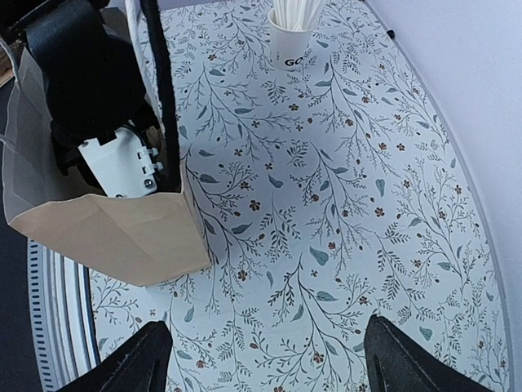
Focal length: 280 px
Prompt: Along the viewing direction, how far away is the paper bag at pixel column 142, row 241? Answer in cm.
Response: 21.0 cm.

Prompt: How far must the arm move sideways so the gripper is aligned with the paper bag at pixel column 142, row 241? Answer in cm.
Response: 9.8 cm left.

